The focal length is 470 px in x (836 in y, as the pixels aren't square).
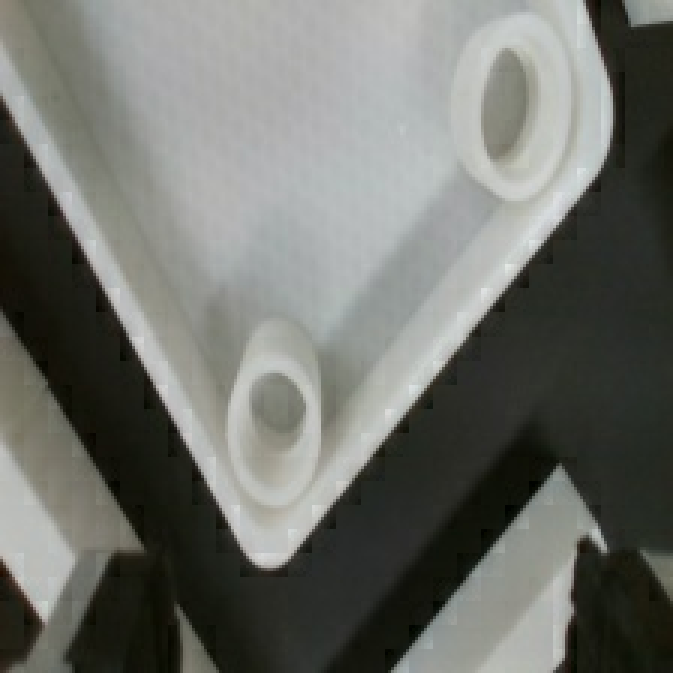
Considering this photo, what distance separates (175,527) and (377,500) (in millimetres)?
86

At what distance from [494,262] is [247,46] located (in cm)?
9.7

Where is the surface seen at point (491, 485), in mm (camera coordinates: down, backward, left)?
(38, -206, -65)

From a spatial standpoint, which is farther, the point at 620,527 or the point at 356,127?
the point at 620,527

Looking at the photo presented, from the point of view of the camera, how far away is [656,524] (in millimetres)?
214

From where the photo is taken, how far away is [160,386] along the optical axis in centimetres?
16.2

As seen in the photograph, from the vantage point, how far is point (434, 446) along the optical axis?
20.1cm

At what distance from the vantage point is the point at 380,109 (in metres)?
0.177

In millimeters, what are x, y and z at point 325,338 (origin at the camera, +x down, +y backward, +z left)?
(2, -191, 6)

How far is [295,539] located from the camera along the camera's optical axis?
0.169m

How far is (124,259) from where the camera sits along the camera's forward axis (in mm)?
163

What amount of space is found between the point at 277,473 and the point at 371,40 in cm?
9.5

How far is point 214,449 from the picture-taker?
0.165 m

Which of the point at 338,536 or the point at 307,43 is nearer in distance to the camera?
the point at 307,43

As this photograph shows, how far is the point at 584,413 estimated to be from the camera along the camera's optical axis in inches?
7.98

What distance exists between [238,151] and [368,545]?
0.108 metres

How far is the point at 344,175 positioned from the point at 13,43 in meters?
0.112

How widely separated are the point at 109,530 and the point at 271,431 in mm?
64

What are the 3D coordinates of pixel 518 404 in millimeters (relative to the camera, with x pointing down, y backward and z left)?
(17, -200, -74)

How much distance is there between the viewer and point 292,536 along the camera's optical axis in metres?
0.168

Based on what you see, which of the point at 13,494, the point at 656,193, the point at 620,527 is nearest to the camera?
the point at 13,494

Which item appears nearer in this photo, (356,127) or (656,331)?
(356,127)

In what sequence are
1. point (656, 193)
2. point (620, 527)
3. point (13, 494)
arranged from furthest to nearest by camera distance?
1. point (620, 527)
2. point (656, 193)
3. point (13, 494)
